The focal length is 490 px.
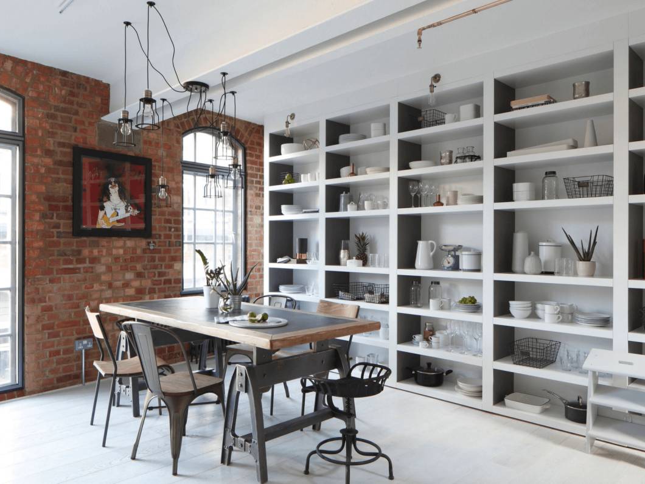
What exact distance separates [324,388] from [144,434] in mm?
1487

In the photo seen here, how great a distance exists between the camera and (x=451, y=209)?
13.9 ft

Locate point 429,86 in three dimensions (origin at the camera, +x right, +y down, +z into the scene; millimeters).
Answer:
(927, -1354, 4265)

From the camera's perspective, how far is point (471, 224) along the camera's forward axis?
452 centimetres

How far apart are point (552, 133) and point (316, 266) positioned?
2.67 metres

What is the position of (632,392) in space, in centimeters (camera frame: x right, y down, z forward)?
(205, 99, 327)

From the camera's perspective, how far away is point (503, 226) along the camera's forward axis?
13.4 feet

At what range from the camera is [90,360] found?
466 cm

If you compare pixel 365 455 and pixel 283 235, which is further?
pixel 283 235

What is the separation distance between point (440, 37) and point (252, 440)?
124 inches

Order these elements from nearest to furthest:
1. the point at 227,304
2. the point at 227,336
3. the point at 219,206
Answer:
1. the point at 227,336
2. the point at 227,304
3. the point at 219,206

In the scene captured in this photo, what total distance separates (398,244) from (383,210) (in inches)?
14.7

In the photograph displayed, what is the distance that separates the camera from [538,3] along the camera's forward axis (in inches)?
126

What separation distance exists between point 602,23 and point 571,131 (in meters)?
0.82

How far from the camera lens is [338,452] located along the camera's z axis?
9.81ft

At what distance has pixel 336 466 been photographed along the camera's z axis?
2.96 meters

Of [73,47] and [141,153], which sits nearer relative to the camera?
[73,47]

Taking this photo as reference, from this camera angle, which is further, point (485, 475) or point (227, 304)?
point (227, 304)

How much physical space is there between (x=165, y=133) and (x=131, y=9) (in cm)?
205

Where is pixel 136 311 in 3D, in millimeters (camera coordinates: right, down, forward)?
(-1408, 526, 3662)

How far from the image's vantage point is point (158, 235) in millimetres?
5234

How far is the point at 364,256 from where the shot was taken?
519 cm

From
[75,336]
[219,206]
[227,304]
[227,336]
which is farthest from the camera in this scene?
[219,206]
